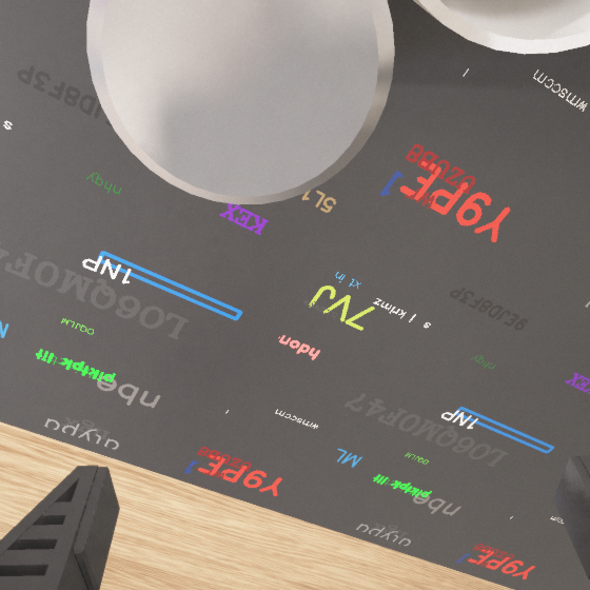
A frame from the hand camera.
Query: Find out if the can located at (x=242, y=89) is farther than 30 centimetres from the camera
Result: Nope.
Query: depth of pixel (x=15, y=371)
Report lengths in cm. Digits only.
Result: 33.0
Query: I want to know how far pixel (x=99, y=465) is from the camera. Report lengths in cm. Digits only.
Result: 156.5
